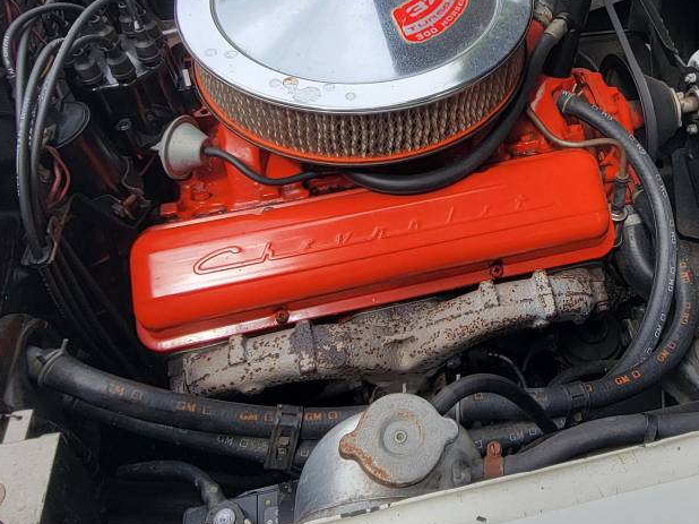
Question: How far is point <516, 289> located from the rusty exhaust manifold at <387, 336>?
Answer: 14.1 cm

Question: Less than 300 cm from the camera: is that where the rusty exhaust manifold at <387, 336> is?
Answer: yes

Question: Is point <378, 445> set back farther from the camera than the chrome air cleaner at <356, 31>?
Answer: no

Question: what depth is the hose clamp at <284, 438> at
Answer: 98.0 cm

